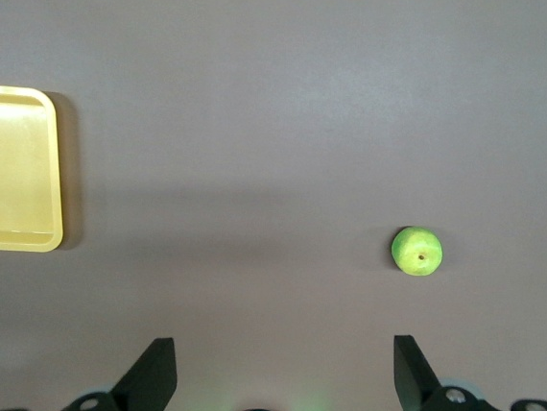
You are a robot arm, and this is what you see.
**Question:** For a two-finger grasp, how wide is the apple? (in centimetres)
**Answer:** 8 cm.

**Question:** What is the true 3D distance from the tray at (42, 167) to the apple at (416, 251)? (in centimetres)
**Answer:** 64 cm.

